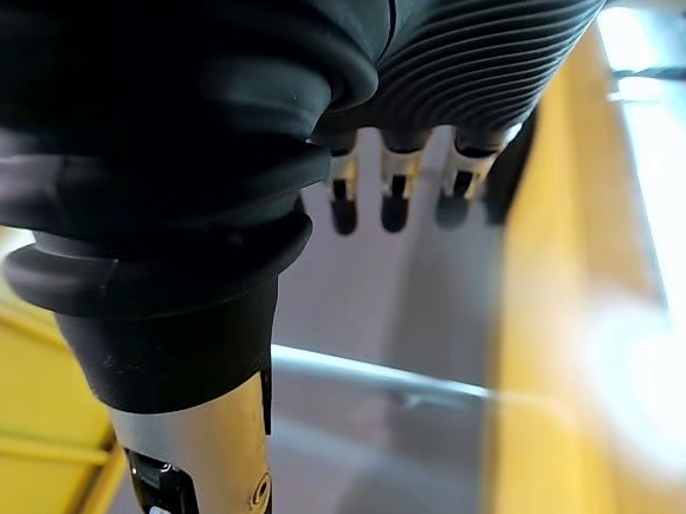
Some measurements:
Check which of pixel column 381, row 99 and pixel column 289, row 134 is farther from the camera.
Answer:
Pixel column 381, row 99.
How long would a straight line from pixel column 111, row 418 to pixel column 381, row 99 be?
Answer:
9.8 cm.
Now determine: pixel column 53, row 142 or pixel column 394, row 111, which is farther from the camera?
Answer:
Pixel column 394, row 111.
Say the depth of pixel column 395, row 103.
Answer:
9.4 cm.
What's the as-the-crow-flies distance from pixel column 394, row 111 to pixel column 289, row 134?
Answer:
4.6 cm.
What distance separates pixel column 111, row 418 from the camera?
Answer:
7.6 cm.
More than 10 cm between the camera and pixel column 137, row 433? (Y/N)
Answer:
N.
